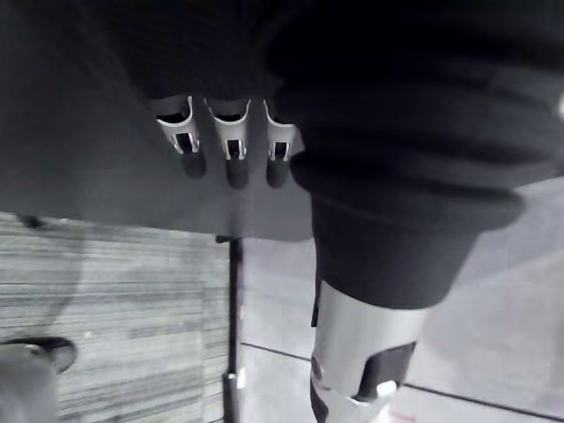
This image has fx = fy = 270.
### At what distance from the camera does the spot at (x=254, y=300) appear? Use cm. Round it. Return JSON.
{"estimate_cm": 81}

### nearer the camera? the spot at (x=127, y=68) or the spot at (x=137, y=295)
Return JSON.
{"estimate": "spot at (x=127, y=68)"}

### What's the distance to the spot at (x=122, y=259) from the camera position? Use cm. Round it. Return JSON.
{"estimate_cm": 63}

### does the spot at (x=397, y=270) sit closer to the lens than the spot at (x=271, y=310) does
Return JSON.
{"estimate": true}

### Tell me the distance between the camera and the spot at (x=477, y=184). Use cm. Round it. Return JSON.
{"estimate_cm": 6}

